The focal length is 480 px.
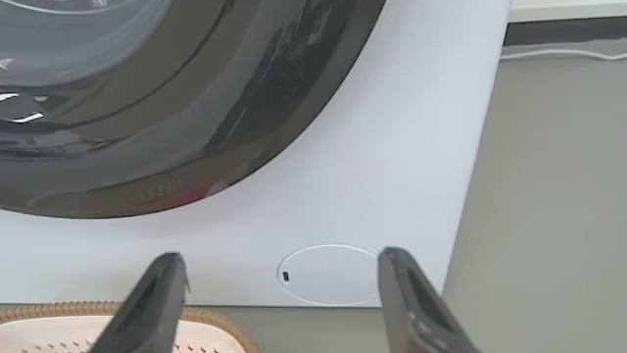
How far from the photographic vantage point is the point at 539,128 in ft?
2.22

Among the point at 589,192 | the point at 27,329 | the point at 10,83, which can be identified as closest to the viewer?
the point at 10,83

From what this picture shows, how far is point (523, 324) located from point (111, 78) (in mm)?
456

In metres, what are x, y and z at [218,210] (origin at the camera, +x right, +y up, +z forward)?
(-0.079, -0.029, 0.400)

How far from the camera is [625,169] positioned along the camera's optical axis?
61.9cm

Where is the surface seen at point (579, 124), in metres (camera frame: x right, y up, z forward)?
(0.356, 0.070, 0.675)

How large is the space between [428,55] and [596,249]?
396mm

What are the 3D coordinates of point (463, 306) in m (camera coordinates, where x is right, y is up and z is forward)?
(0.159, -0.138, 0.525)

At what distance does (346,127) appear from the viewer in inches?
12.78

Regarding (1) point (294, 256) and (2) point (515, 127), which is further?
(2) point (515, 127)

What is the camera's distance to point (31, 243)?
458 millimetres

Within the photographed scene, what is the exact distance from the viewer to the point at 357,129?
32.6cm

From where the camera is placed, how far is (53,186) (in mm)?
337

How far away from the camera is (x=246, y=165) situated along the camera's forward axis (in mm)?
300

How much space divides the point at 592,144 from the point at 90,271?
0.63 m

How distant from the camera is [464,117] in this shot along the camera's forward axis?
0.32 metres

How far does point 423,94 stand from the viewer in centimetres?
30.2

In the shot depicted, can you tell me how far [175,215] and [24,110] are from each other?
150 millimetres

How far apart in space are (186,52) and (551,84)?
638mm

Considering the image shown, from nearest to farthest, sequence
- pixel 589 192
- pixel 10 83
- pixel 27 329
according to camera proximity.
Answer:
pixel 10 83 < pixel 27 329 < pixel 589 192

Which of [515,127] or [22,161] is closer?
[22,161]

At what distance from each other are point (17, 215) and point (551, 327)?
530 millimetres
